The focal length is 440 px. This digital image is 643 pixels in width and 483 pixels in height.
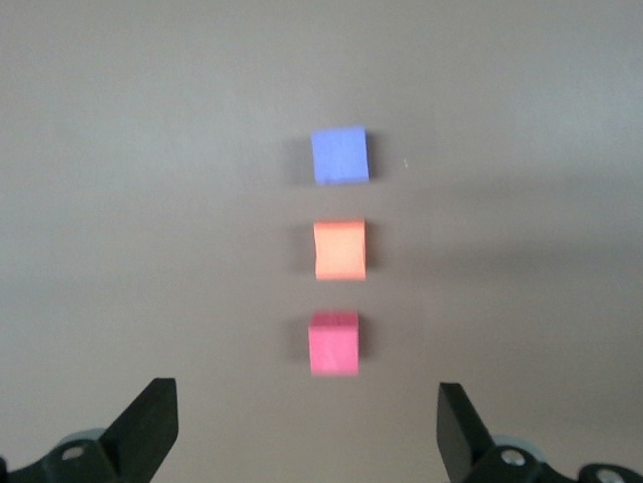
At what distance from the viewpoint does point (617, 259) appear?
21.67 inches

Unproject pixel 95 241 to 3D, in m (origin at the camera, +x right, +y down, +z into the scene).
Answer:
(-0.308, 0.000, 0.610)

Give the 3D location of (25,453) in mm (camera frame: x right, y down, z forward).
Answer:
(-448, 322, 681)

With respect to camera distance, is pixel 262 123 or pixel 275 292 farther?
pixel 275 292

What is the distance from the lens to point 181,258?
0.603 meters

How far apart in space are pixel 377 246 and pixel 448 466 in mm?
449

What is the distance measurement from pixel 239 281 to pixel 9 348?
359mm

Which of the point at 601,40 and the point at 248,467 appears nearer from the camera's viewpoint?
the point at 601,40

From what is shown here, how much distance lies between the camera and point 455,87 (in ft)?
1.746

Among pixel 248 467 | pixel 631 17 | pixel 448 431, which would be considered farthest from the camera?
pixel 248 467

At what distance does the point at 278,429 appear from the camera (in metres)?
0.637

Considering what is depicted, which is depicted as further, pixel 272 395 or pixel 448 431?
pixel 272 395

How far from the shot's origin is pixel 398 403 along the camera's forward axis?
61.3 cm

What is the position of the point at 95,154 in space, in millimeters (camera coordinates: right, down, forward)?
(-297, -114, 588)

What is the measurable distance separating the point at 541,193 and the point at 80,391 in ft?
2.285

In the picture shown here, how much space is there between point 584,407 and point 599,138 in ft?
1.176

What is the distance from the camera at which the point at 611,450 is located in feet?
1.957

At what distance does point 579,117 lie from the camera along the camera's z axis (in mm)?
525

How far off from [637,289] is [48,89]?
805 mm

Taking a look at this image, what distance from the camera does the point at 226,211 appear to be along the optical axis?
1.923 feet

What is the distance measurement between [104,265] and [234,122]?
26.8 cm

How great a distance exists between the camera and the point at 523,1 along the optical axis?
20.01 inches

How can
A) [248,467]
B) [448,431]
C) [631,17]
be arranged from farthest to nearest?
[248,467] > [631,17] > [448,431]
